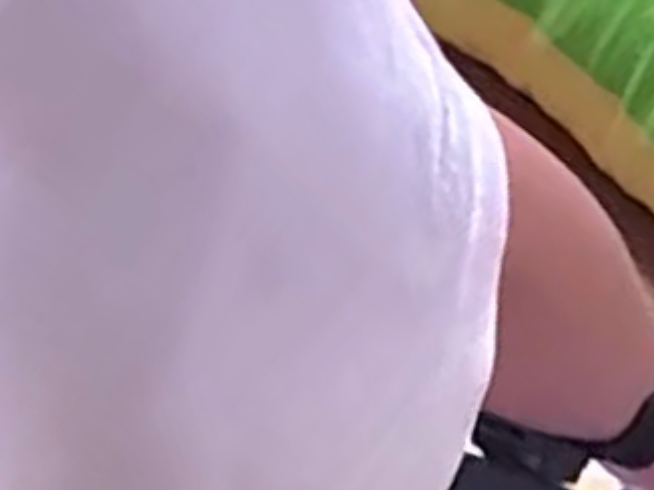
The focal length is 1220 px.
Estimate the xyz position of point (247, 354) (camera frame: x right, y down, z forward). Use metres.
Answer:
(-0.014, 0.018, 0.211)

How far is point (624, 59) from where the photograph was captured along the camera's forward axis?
0.767m

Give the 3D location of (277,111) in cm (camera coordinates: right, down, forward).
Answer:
(-0.7, -1.9, 16.9)

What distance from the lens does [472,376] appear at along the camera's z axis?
0.943 feet

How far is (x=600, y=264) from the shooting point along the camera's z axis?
0.379m

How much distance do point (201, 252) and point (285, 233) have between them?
0.72 inches

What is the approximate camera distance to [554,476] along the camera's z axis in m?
0.471

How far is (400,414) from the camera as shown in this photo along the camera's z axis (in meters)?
0.262

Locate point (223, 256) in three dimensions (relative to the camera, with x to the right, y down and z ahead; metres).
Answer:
(-0.016, 0.002, 0.185)

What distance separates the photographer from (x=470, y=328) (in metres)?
0.284

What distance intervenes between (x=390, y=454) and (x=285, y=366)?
0.050 metres

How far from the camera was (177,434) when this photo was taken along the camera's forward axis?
0.214 m

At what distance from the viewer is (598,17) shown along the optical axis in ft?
2.562

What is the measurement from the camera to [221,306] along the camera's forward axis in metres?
0.195
